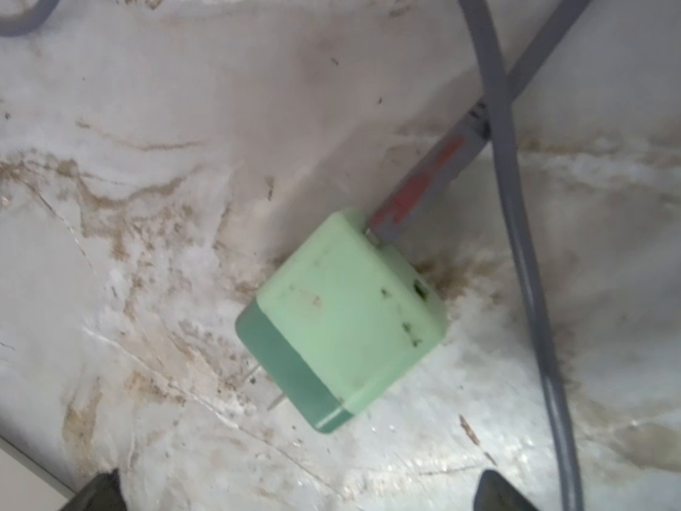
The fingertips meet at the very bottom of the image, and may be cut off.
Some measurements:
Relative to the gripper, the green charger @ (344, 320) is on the right.
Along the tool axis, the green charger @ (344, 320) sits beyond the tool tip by 0.022 m.
